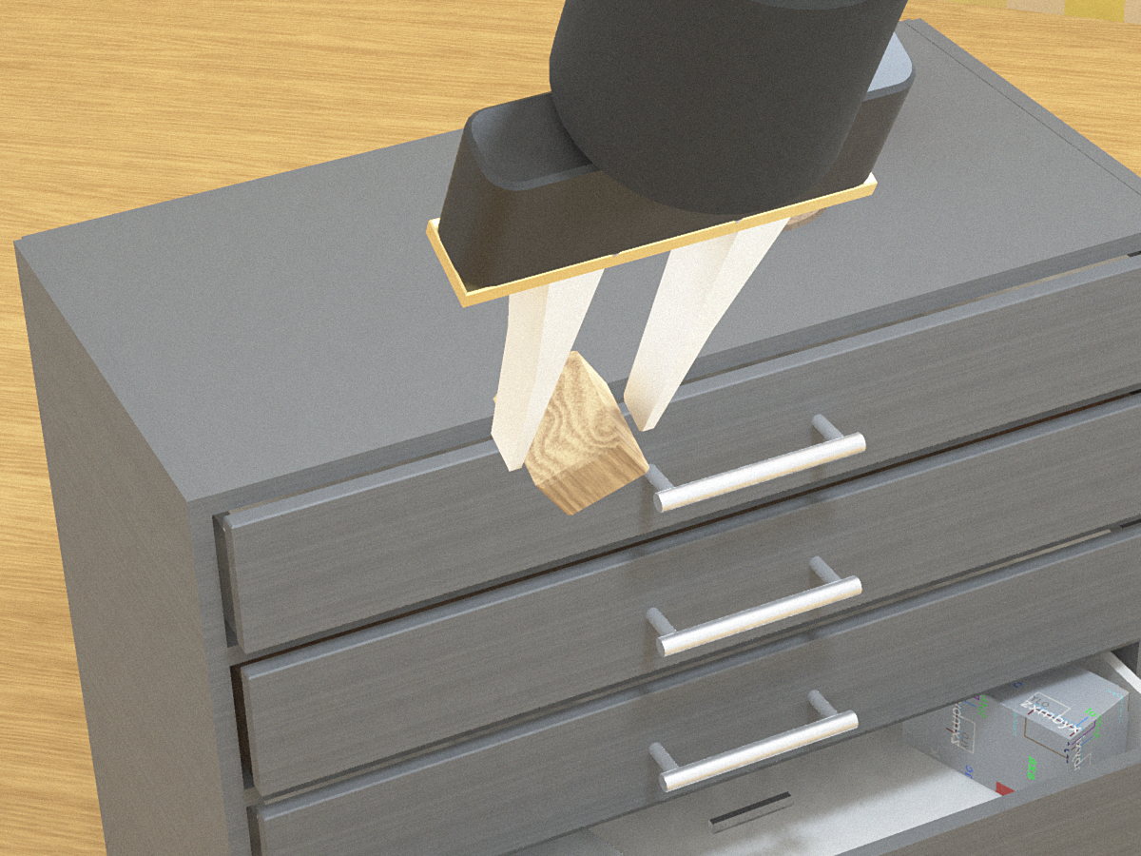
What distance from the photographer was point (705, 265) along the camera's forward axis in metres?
0.76

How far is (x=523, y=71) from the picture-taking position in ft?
9.90

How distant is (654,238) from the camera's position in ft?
2.37

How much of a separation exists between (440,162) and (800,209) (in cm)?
107.7

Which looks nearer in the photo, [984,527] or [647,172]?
[647,172]

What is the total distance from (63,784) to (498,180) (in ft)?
4.91

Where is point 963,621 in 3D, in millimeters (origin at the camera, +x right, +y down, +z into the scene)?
(235, 116, 1784)

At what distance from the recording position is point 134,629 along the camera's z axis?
171.4 centimetres

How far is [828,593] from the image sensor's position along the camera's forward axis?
1.67 meters

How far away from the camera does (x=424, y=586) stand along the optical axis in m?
1.59

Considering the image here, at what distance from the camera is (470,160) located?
680 millimetres

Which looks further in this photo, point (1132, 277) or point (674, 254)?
point (1132, 277)

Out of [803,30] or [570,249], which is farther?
[570,249]

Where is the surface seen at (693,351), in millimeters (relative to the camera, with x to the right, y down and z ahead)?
(33, -20, 794)

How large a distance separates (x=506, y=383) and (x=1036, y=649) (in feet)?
3.56

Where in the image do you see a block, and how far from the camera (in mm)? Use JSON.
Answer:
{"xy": [582, 441], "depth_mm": 808}

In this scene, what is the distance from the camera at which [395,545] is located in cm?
156.5
